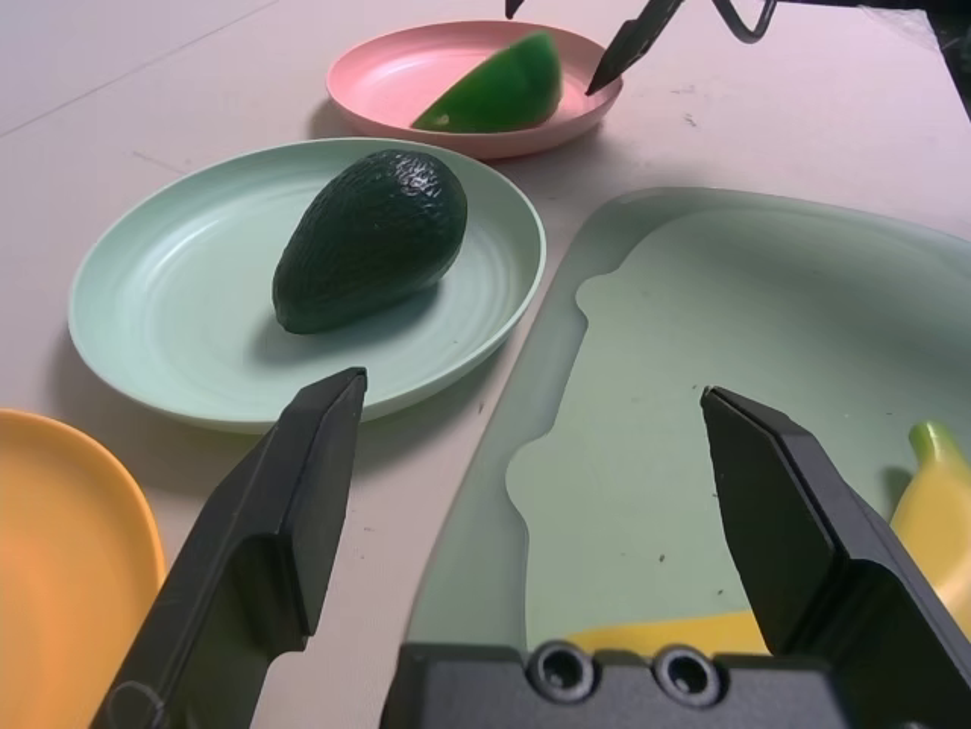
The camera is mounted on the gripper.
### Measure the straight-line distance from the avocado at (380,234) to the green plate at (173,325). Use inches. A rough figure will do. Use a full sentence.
The distance separating the avocado at (380,234) and the green plate at (173,325) is roughly 4 in.

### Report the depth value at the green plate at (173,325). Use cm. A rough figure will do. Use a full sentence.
The distance between the lens and the green plate at (173,325) is 25 cm.

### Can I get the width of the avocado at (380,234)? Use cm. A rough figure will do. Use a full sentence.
The true width of the avocado at (380,234) is 5 cm.

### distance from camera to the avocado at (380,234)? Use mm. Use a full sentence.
The estimated depth of the avocado at (380,234) from the camera is 227 mm.

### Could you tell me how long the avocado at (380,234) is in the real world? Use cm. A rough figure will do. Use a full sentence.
The length of the avocado at (380,234) is about 8 cm.

